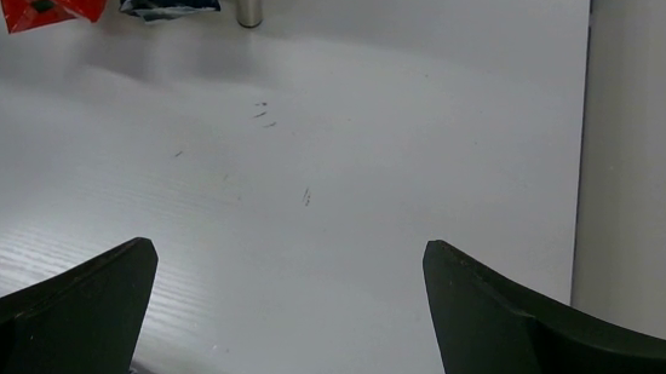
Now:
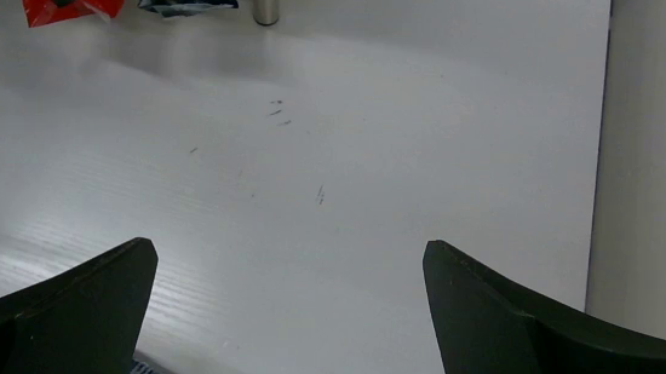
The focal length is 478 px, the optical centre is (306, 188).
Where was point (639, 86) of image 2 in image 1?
[620, 82]
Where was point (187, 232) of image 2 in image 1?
[173, 237]
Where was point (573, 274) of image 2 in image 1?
[558, 269]
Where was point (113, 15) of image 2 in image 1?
[94, 19]
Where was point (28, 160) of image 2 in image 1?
[11, 167]
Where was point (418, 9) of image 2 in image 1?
[401, 8]
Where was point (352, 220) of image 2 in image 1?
[339, 221]
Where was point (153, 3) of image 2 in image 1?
[134, 7]
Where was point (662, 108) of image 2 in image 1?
[642, 103]
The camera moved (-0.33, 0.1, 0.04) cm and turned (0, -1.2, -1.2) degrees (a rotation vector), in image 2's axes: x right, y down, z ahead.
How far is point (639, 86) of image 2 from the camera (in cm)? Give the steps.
Match in image 1: (620, 82)
Lens distortion: small
Corrected for the turn = (620, 82) rotated by (0, 1.2, 1.2) degrees = (637, 87)
Shift in x = 637 - 639 = -2 px, too small to triangulate
Depth ~ 44.8 cm
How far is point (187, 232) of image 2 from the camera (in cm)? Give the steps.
Match in image 1: (173, 237)
Lens distortion: small
Corrected for the turn = (173, 237) rotated by (0, 1.2, 1.2) degrees = (183, 234)
Shift in x = 183 - 187 = -4 px, too small to triangulate
Depth ~ 38.6 cm
